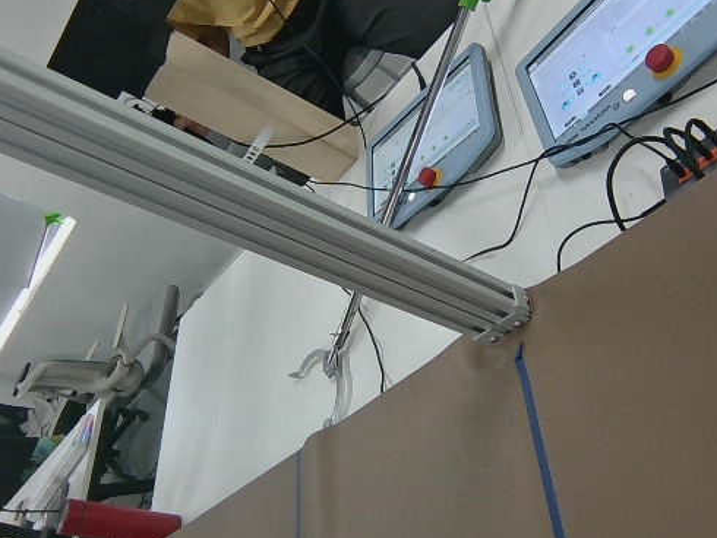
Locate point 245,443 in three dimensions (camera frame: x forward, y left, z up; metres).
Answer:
(1.296, 0.212, -0.328)

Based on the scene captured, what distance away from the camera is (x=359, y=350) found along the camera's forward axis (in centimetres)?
108.4

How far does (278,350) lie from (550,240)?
0.660 metres

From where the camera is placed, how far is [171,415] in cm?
166.2

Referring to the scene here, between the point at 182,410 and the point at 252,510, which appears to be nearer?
the point at 252,510

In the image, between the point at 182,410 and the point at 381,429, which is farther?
the point at 182,410

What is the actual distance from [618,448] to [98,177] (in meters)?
0.437

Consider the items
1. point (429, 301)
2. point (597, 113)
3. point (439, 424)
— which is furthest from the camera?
point (597, 113)

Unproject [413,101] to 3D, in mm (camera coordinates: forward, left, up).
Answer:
(1145, -94, 287)

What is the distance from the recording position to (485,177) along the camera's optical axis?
93.0 cm

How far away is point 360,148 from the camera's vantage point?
4.341ft

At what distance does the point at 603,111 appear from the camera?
76.3 cm

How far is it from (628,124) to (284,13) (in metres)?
1.005

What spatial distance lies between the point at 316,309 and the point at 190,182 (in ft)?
2.536

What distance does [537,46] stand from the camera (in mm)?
908

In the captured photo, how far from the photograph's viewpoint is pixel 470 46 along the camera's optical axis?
3.442 ft

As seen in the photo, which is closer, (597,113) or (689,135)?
(689,135)

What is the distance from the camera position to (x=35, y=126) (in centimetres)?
44.0

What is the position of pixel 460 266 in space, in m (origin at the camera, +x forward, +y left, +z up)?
(0.605, -0.092, 0.002)

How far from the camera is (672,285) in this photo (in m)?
0.530

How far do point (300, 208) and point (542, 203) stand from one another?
429mm

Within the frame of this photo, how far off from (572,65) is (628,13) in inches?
3.46

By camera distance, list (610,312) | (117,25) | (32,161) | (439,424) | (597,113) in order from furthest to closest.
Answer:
(117,25) > (597,113) > (439,424) > (610,312) > (32,161)
